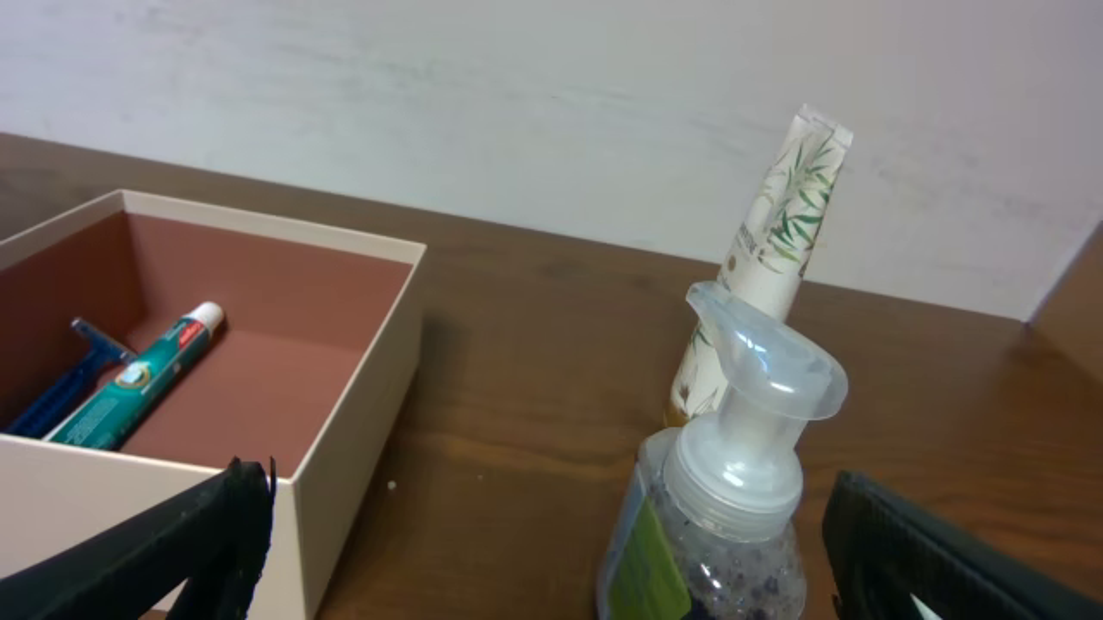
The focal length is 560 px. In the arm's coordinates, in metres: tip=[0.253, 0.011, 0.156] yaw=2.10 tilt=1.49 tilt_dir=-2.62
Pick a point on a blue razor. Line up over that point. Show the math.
Blue razor: pixel (109, 353)
Spot straight below the gripper: below the picture
Gap right in the picture ≈ -0.240 m
Gap up in the picture ≈ 0.201 m
Picture right, in the arm's axes = (cos(yaw), sin(yaw)) = (cos(2.10), sin(2.10)) = (-0.505, 0.863)
Picture up, in the arm's axes = (-sin(yaw), cos(yaw)) = (-0.863, -0.505)
Move = gap right × picture right + gap up × picture up = -0.240 × (-0.505, 0.863) + 0.201 × (-0.863, -0.505) = (-0.052, -0.309) m
Target = tip + move = (0.253, 0.011) + (-0.052, -0.309) = (0.201, -0.298) m
Length of the move = √((-0.052)² + (-0.309)²) = 0.313 m
Lined up to begin with (within 0.02 m)? 0.313 ≥ 0.02, so no
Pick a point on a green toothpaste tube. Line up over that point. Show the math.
Green toothpaste tube: pixel (105, 419)
Spot straight below the gripper: below the picture
Gap right in the picture ≈ -0.209 m
Gap up in the picture ≈ 0.150 m
Picture right, in the arm's axes = (cos(yaw), sin(yaw)) = (cos(2.10), sin(2.10)) = (-0.505, 0.863)
Picture up, in the arm's axes = (-sin(yaw), cos(yaw)) = (-0.863, -0.505)
Move = gap right × picture right + gap up × picture up = -0.209 × (-0.505, 0.863) + 0.150 × (-0.863, -0.505) = (-0.024, -0.256) m
Target = tip + move = (0.253, 0.011) + (-0.024, -0.256) = (0.229, -0.245) m
Length of the move = √((-0.024)² + (-0.256)²) = 0.257 m
Lined up to begin with (within 0.02 m)? 0.257 ≥ 0.02, so no
